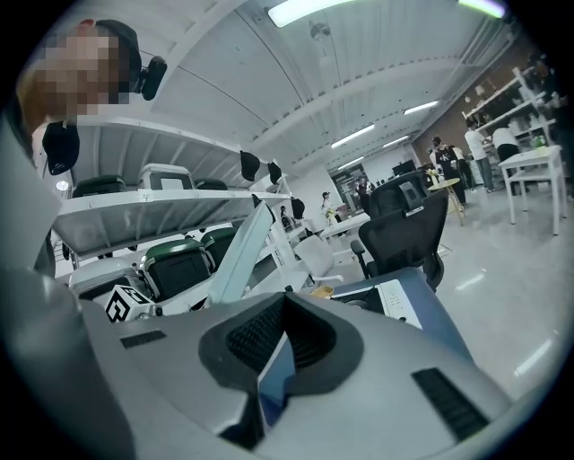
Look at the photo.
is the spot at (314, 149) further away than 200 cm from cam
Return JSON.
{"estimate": true}
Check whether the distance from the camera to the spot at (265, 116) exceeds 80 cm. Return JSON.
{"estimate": true}
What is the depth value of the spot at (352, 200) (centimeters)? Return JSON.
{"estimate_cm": 464}
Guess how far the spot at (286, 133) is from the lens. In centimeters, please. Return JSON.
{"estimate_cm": 254}
